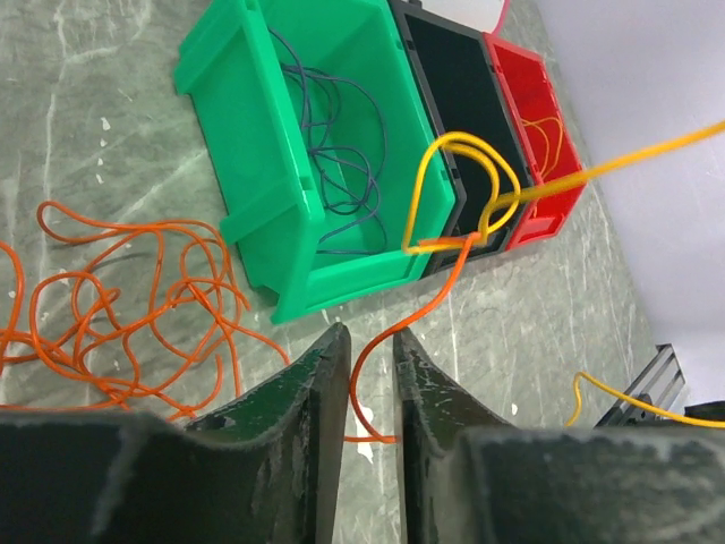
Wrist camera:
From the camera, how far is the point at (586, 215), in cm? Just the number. 66.3
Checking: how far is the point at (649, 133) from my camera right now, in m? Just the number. 0.731
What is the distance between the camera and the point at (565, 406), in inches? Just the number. 19.2
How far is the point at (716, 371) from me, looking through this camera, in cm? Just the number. 72.0
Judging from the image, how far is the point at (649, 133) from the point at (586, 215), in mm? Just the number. 204
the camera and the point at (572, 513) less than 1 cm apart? No
